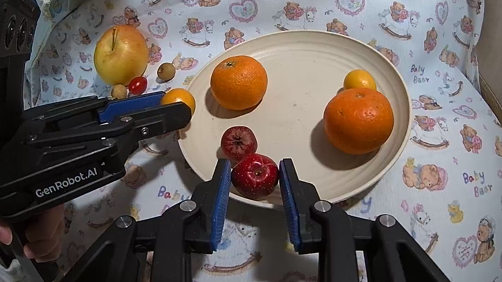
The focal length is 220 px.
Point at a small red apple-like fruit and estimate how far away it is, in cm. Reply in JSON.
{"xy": [255, 175], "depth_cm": 11.4}
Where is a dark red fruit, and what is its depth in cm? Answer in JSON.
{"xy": [238, 142], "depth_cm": 14.8}
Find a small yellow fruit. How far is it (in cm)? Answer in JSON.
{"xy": [359, 80], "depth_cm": 16.0}
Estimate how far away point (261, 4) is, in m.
0.240
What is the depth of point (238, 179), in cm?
11.5
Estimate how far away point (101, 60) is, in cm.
23.5
